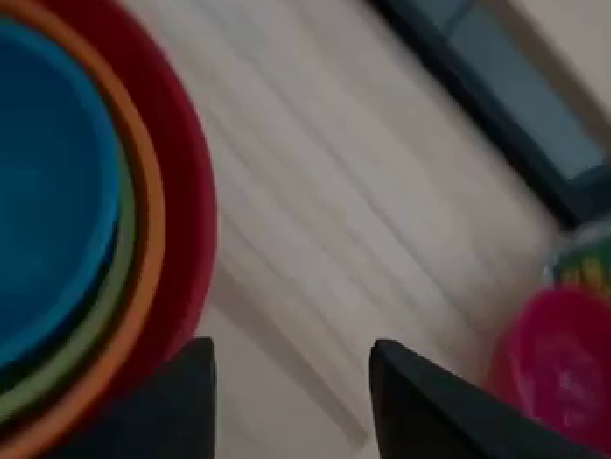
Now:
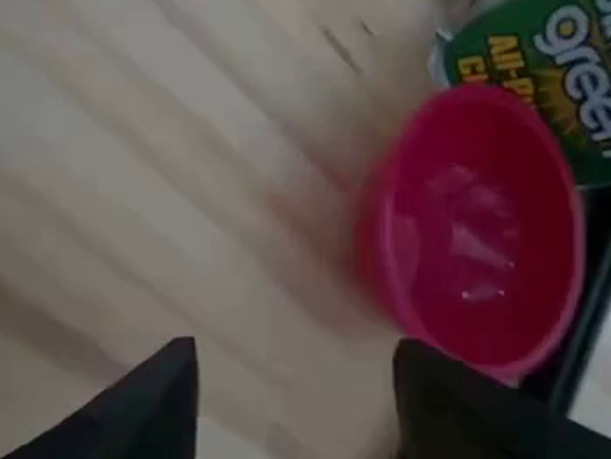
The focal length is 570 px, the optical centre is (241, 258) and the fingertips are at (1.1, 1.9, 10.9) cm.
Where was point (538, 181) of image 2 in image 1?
out of view
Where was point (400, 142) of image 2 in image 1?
[521, 320]
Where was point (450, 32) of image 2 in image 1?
[557, 257]
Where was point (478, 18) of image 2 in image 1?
[576, 249]
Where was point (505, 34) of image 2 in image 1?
[592, 259]
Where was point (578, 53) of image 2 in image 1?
out of view
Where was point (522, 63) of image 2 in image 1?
[604, 277]
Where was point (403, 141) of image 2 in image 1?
[523, 318]
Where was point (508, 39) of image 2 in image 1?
[594, 262]
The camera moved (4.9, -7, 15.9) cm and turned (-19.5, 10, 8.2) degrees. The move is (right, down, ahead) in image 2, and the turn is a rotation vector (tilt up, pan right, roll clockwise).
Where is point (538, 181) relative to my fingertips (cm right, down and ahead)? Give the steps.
In image 1: out of view, so can't triangulate
Estimated depth ≈ 24.3 cm
Right of the camera = (x - centre x) · depth / focal length = (538 - 241) · 24.3 / 570 = 12.7 cm
Down from the camera = (y - centre y) · depth / focal length = (181 - 258) · 24.3 / 570 = -3.3 cm
From the fingertips = (right, down, depth) - fingertips = (12.7, -3.3, 24.3) - (1.1, 1.9, 10.9) = (11.6, -5.2, 13.4) cm
Would closing now pinch that exact spot? no
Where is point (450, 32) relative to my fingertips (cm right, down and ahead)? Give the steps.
In image 1: (557, 257)
Lens distortion: small
Without the rotation = (557, 257) rotated by (19.5, -10, -8.2) degrees = (437, 24)
Shift in x = 437 - 450 = -13 px
Pixels from centre = 437 - 241 = 196 px
Depth = (focal length · move right - pixels from centre · move ahead) / shift = (570 · 4.9 - 196 · 15.9) / (-13) = (2793 - 3116.4) / (-13) = -323.4 / (-13) = 24.9 cm
Right of the camera ≈ 9.2 cm
Down from the camera ≈ -10.0 cm
From the fingertips = (right, down, depth) - fingertips = (9.2, -10.0, 24.9) - (1.1, 1.9, 10.9) = (8.1, -11.9, 14.0) cm
Would closing now pinch that exact spot? no
